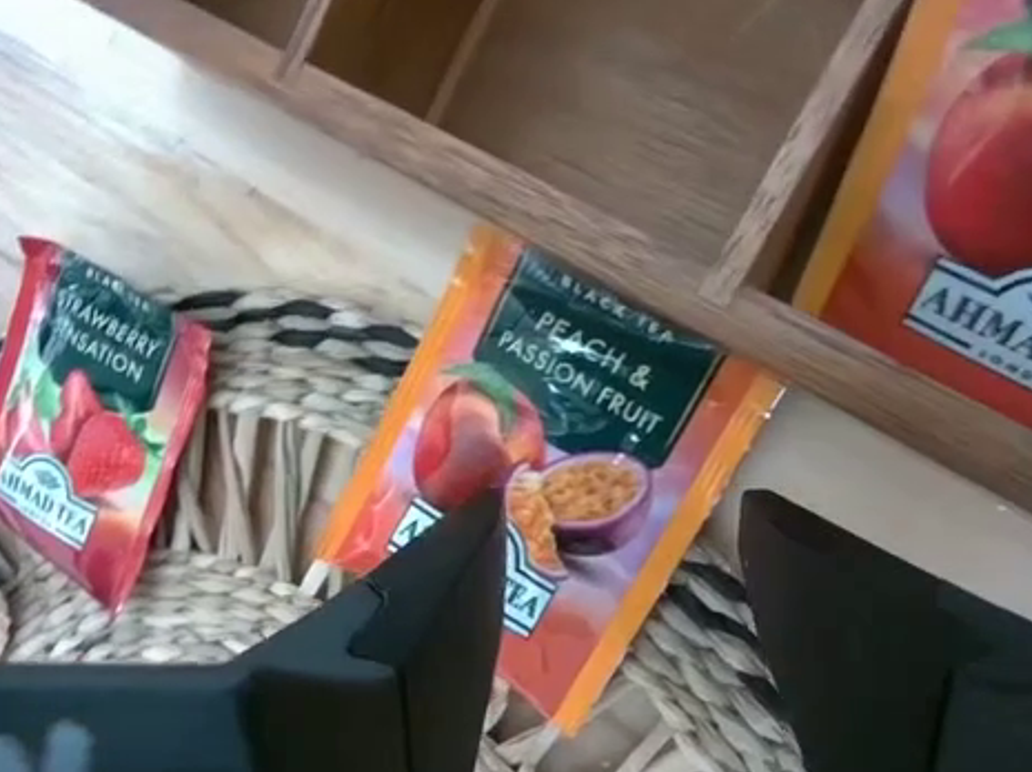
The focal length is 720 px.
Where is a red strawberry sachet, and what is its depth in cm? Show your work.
Pixel: (76, 409)
Edges: (31, 542), (126, 282)
Size in pixels = √((126 − 31)² + (542 − 282)²) = 277 px
Physical size ≈ 7.0 cm
Distance = focal length × physical size / size in pixels = 720 × 7.0 / 277 = 18.2 cm
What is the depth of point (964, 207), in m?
0.087
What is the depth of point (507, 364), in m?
0.139
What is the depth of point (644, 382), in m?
0.132
